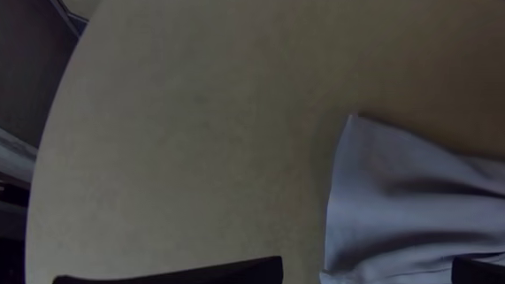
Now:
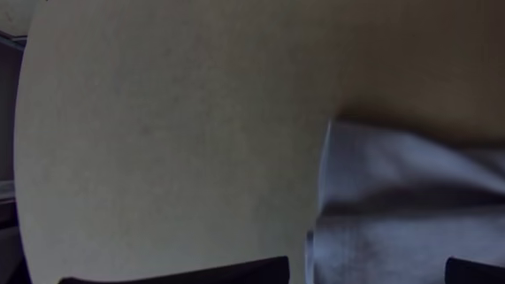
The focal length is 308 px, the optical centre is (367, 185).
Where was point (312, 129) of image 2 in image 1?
[335, 119]
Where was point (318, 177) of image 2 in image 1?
[335, 155]
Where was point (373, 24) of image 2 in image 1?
[389, 56]
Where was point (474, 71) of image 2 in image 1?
[462, 100]
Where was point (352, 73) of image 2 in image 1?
[370, 87]
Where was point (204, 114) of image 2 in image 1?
[251, 93]
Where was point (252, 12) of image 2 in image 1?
[301, 32]
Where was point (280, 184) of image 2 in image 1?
[303, 155]
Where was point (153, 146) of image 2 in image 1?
[200, 109]
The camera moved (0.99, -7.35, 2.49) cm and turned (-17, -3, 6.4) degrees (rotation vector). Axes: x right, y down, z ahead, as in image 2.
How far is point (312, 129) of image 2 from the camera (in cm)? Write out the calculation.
Same point in image 1: (335, 119)
Lens distortion: small
Corrected for the turn = (335, 119) rotated by (17, 3, -6.4) degrees = (335, 18)
Disparity in y = 18 - 129 = -111 px
Pixels from centre = 18 - 185 = -167 px
Depth = (focal length * move down - pixels from centre * move ahead) / disparity = (308 * (-7.35) - (-167) * 2.49) / (-111) = (-2263.8 - (-415.83)) / (-111) = -1847.97 / (-111) = 16.6 cm
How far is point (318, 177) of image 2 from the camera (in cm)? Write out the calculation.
Same point in image 1: (335, 155)
Lens distortion: small
Corrected for the turn = (335, 155) rotated by (17, 3, -6.4) degrees = (341, 61)
Disparity in y = 61 - 177 = -116 px
Pixels from centre = 61 - 185 = -124 px
Depth = (focal length * move down - pixels from centre * move ahead) / disparity = (308 * (-7.35) - (-124) * 2.49) / (-116) = (-2263.8 - (-308.76)) / (-116) = -1955.04 / (-116) = 16.9 cm
